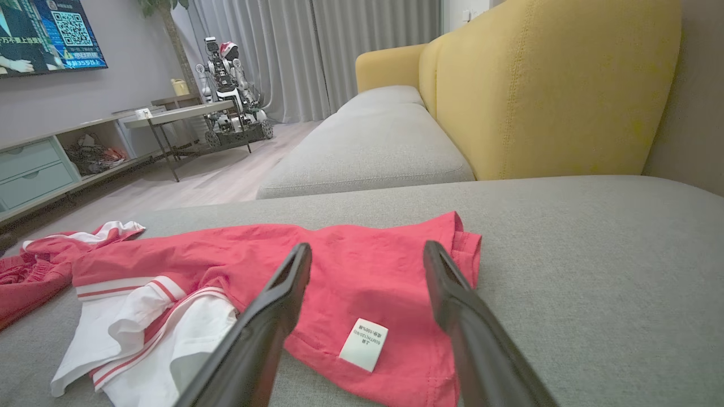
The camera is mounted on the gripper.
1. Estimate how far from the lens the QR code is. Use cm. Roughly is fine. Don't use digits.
Two hundred two centimetres
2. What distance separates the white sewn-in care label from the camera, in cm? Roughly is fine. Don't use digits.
Twenty centimetres
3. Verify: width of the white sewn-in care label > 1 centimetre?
Yes
